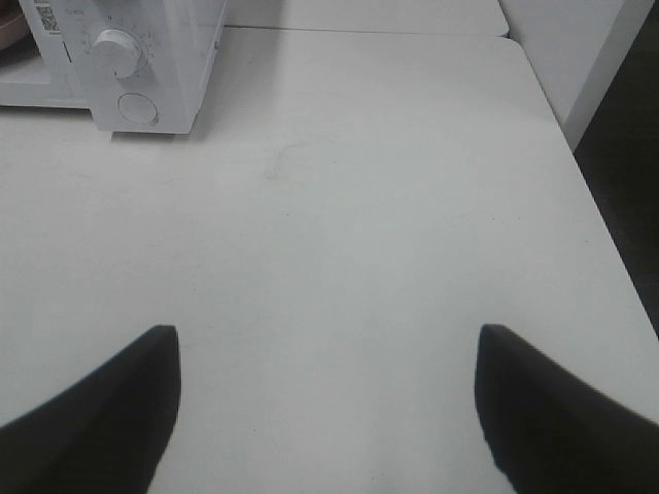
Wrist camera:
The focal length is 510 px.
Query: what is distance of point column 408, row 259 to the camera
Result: 43.9 centimetres
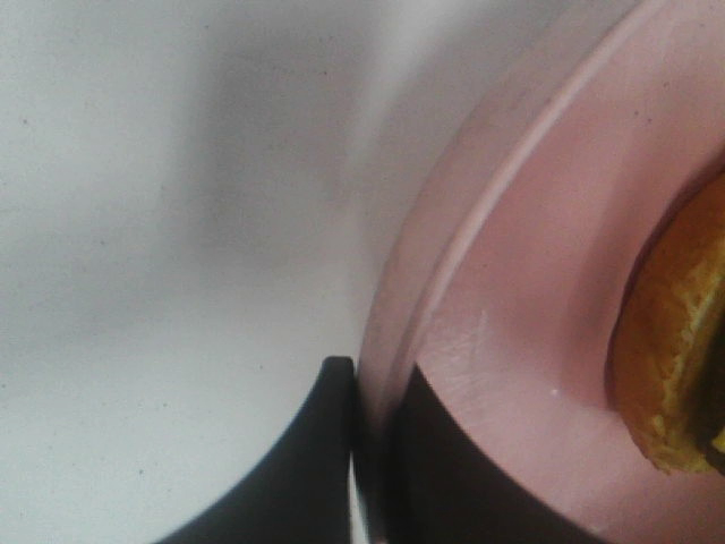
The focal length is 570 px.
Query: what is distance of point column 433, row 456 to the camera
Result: 8.0 centimetres
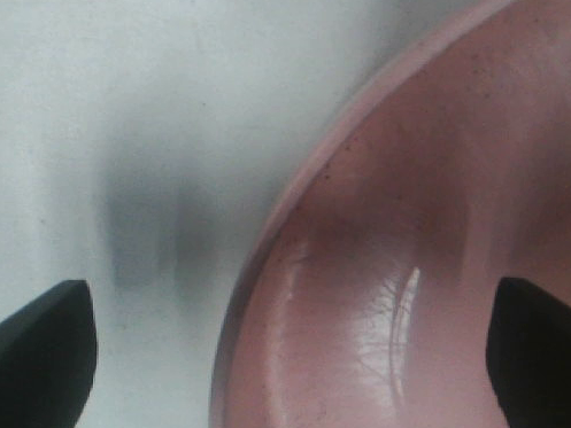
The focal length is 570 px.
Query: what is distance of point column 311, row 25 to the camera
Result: 12.7 centimetres
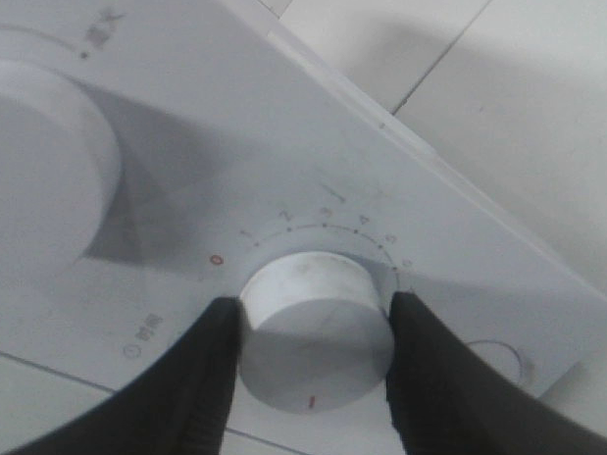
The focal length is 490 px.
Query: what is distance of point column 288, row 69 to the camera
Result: 9.7 centimetres
